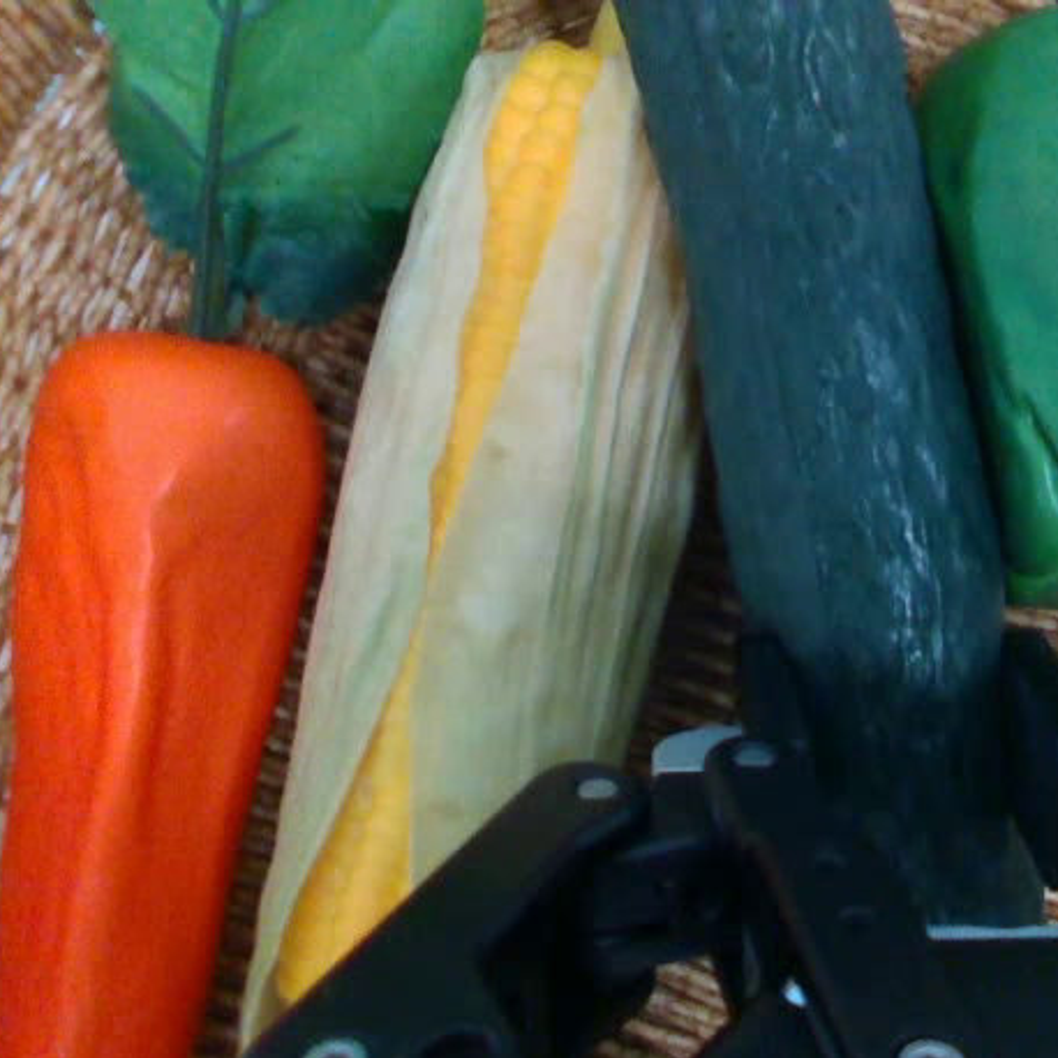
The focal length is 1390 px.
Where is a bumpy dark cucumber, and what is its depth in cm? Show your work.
Pixel: (832, 370)
Edge pixels: (718, 482), (975, 431)
Size in pixels = sqrt((975 - 718)^2 + (482 - 431)^2) = 262 px
True size: about 3.5 cm
Depth = focal length * true size / size in pixels = 1390 * 3.5 / 262 = 18.6 cm
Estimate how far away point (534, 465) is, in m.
0.190
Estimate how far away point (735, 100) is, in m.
0.183
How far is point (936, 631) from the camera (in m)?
0.180
